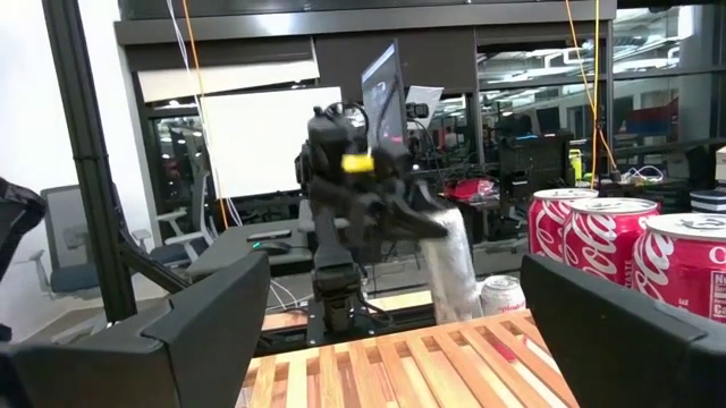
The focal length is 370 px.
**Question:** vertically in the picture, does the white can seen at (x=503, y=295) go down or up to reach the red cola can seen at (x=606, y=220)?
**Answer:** up

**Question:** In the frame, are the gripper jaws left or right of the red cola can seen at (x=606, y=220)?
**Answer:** left

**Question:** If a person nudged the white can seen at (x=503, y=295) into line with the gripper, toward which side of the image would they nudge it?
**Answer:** left

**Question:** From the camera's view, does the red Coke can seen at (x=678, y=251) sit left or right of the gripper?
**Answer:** right

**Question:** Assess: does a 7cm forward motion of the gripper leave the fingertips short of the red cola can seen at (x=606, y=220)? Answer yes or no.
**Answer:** yes

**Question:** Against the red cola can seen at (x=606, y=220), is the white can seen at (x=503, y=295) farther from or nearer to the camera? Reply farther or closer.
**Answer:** farther

